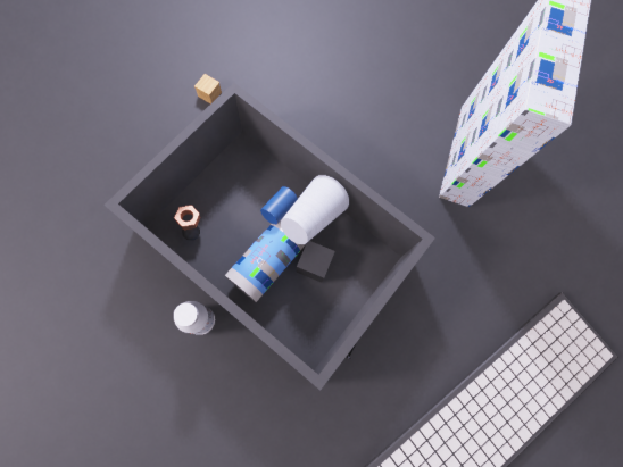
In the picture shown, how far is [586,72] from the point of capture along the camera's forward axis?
33.00 inches

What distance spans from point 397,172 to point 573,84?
315 millimetres

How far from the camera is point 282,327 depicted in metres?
0.668

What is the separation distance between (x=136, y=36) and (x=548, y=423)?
0.963 m

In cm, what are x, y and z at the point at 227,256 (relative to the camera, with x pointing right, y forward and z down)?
(-13.6, 69.4, 3.7)

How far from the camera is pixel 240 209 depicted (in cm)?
71.6

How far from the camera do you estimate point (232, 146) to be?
747mm

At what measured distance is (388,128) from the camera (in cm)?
77.7

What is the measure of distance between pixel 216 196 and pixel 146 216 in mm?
116

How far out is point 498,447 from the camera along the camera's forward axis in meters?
0.625

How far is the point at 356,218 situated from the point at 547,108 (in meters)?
0.326

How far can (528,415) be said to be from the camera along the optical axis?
2.099 feet

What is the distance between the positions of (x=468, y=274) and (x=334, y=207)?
0.271 m

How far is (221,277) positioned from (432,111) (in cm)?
49.0

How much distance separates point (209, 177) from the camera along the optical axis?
0.728m

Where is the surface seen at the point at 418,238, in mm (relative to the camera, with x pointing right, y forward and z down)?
(153, 603, 6)

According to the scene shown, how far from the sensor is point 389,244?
2.308 ft

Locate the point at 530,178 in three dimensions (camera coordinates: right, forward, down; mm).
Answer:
(399, 767, -100)
